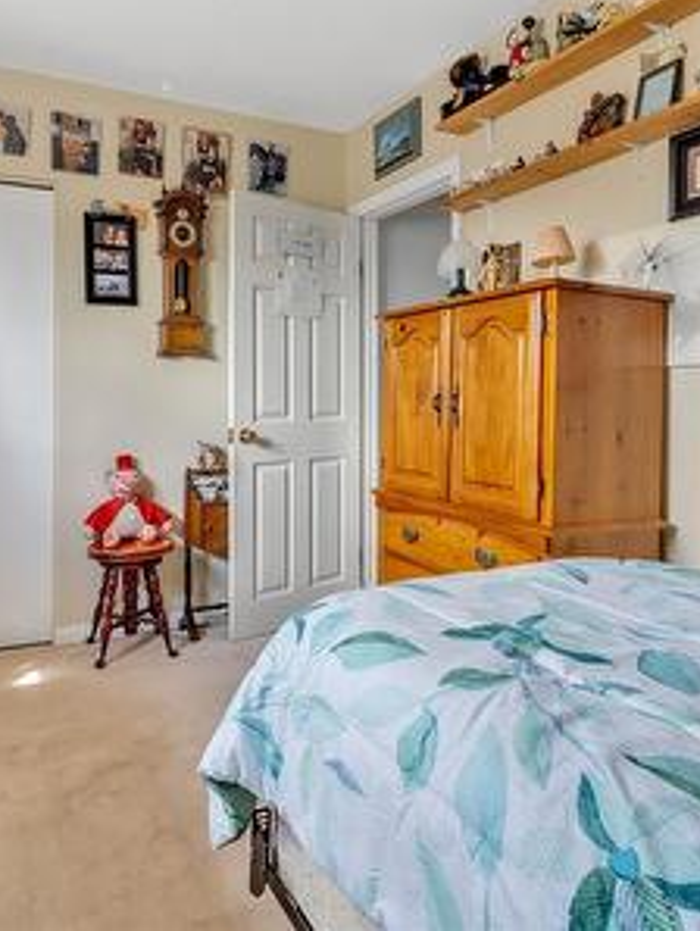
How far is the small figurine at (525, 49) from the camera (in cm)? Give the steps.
Endpoints: (524, 16), (524, 73)
Real span ≈ 19.2 cm
Apparent span = 73 - 16 = 57 px
Focal length ≈ 700 px
Distance = focal length * real span / apparent span = 700 * 19.2 / 57 = 235.8 cm
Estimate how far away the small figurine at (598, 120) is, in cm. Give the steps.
Endpoints: (577, 128), (627, 104)
Real span ≈ 16.9 cm
Apparent span = sqrt((627 - 577)^2 + (128 - 104)^2) = 55 px
Distance = focal length * real span / apparent span = 700 * 16.9 / 55 = 215.1 cm
